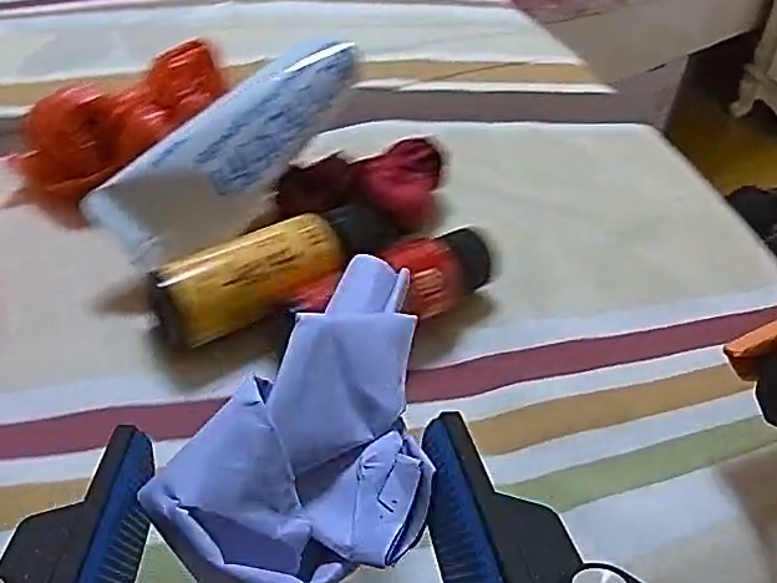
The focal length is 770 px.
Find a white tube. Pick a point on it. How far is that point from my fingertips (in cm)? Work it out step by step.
Where the fingertips would meet: pixel (284, 455), depth ≈ 13.1 cm
White tube: pixel (196, 191), depth ≈ 21.6 cm
Ahead = object depth − fingertip depth = 21.6 − 13.1 = 8.5 cm
Right of the fingertips ≈ -2.5 cm
Down from the fingertips ≈ -5.3 cm
Straight-line distance = √(ahead² + right² + down²) = √(8.5² + (-2.5)² + (-5.3)²) = 10.3 cm
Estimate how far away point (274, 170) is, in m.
0.221
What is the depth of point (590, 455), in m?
0.186
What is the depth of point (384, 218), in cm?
22.7
